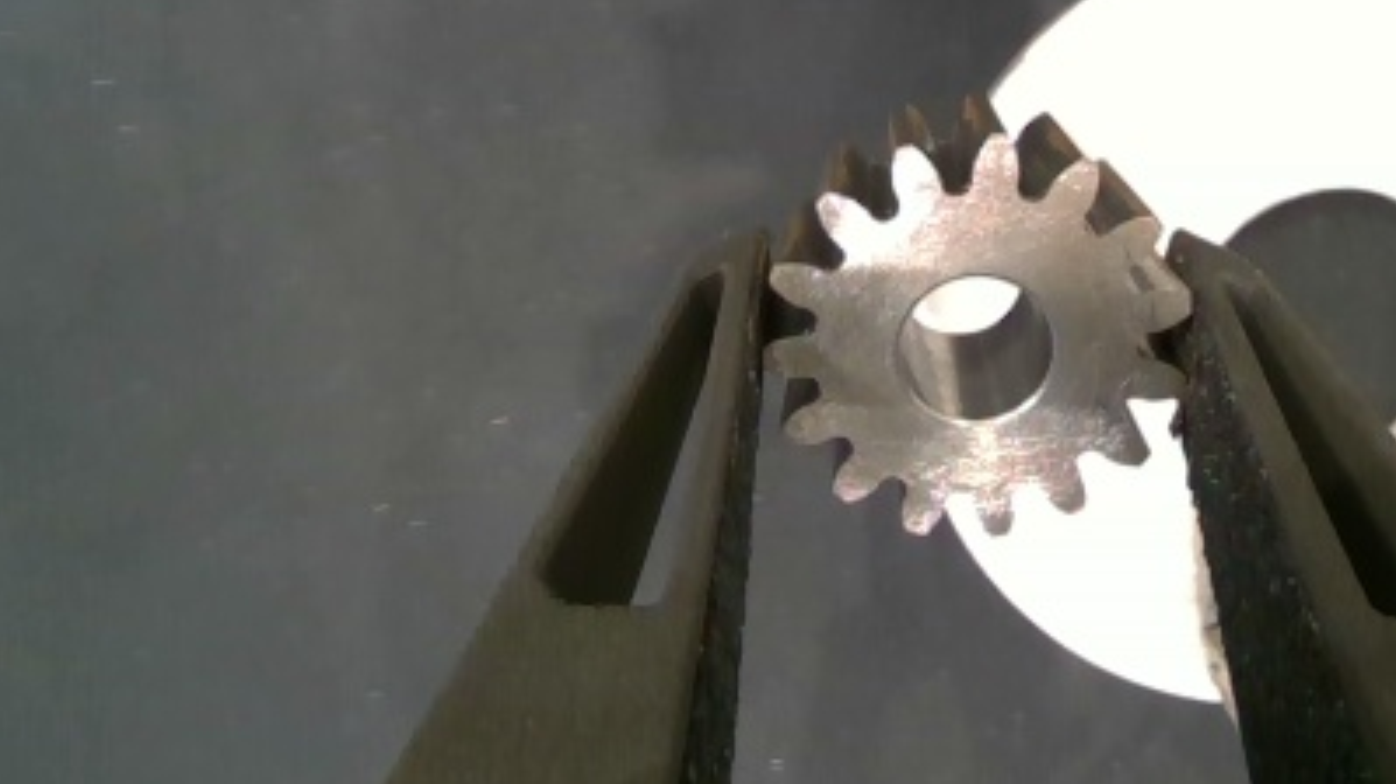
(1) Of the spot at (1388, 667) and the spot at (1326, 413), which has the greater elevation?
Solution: The spot at (1388, 667)
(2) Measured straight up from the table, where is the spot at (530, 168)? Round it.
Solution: Around 0 centimeters
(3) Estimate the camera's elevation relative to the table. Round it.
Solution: Around 18 centimeters
